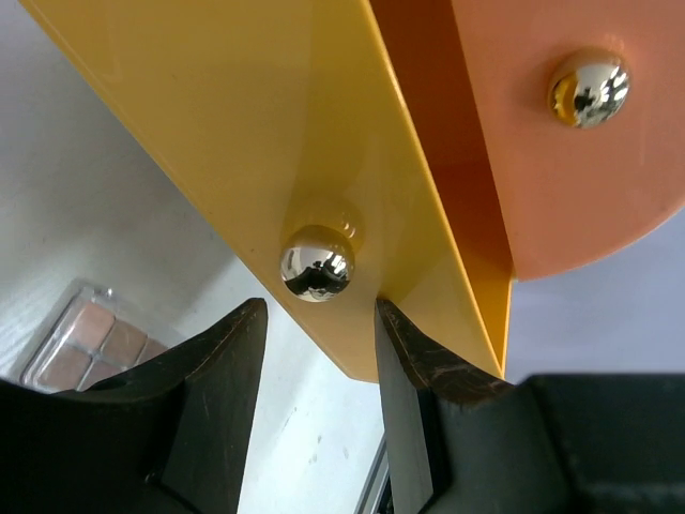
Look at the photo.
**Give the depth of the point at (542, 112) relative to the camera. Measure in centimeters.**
13.8 cm.

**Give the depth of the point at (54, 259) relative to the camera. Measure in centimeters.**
18.9 cm.

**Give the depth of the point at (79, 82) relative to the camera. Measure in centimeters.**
20.1 cm.

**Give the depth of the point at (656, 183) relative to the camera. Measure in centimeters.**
14.6 cm.

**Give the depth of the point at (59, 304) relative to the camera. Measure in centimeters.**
19.0 cm.

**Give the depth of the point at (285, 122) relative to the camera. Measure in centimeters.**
10.7 cm.

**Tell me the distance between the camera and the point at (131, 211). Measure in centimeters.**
22.2 cm.

